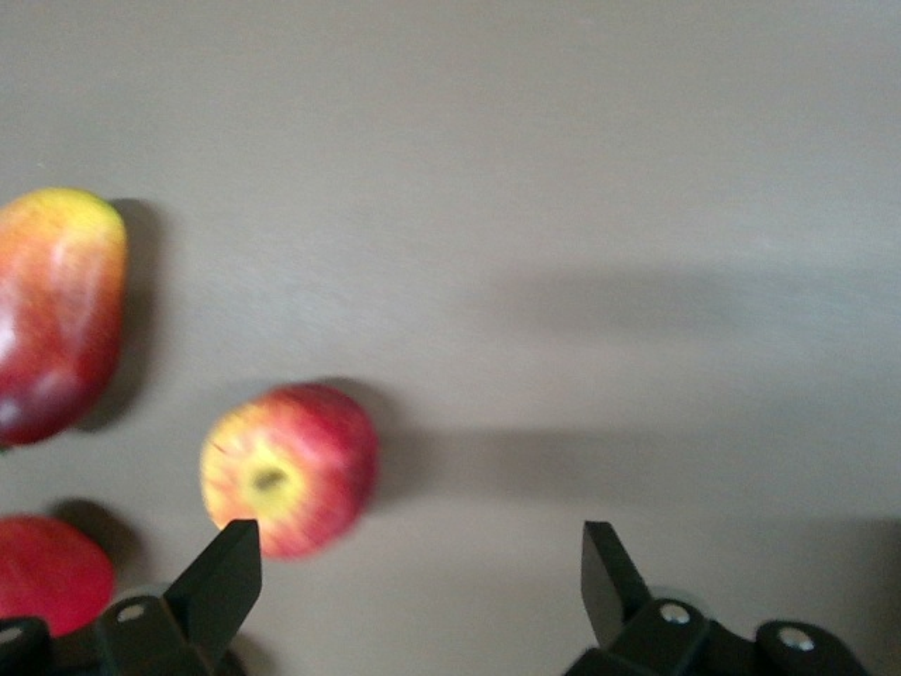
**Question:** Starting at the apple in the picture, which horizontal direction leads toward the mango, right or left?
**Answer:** left

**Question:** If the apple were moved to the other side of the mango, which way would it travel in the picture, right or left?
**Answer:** left

